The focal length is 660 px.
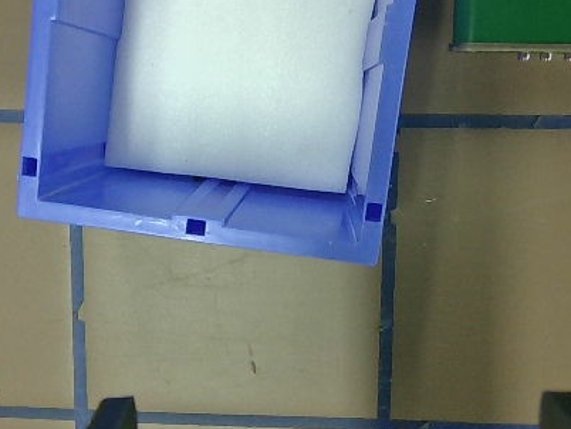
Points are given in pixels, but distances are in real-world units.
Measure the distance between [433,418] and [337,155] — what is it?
22.5cm

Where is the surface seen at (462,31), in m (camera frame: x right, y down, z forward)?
(0.111, -0.114, 0.405)

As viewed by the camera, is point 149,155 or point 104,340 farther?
point 104,340

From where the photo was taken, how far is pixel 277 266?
0.51 metres

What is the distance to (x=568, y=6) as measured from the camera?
393mm

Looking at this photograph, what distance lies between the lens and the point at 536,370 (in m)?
0.51

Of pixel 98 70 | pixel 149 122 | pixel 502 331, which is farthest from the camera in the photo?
pixel 502 331

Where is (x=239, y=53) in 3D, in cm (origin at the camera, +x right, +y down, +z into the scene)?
(-3.1, -11.0, 44.2)

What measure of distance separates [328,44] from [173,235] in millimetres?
172

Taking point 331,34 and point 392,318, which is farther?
point 392,318

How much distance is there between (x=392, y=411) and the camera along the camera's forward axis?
52.3cm

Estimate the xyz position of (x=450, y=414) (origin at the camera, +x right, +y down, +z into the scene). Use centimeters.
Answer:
(12.8, 15.4, 52.0)

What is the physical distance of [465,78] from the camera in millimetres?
470

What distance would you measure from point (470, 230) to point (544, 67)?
129 millimetres

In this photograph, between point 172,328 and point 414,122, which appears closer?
point 414,122

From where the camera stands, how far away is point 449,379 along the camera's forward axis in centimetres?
51.5

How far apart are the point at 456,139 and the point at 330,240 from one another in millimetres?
167

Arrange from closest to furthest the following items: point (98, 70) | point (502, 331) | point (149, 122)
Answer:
1. point (98, 70)
2. point (149, 122)
3. point (502, 331)

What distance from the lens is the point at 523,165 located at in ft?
1.57

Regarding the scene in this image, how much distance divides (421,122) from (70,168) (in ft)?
0.81

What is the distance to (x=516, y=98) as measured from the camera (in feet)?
1.54

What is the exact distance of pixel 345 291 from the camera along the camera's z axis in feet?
1.66

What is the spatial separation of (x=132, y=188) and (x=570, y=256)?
321 mm
